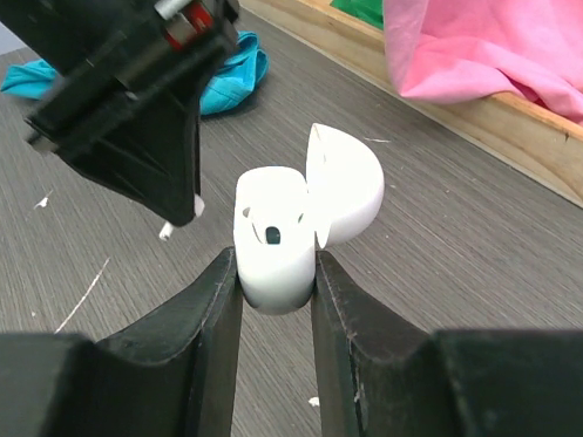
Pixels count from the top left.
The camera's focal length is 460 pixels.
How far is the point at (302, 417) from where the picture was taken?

25.3 cm

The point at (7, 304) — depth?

31.2 cm

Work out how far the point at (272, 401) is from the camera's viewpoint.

26.0 cm

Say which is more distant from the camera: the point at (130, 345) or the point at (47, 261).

The point at (47, 261)

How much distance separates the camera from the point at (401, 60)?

33.7 cm

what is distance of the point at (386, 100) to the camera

45.5 cm

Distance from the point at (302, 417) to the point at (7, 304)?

21.4 cm

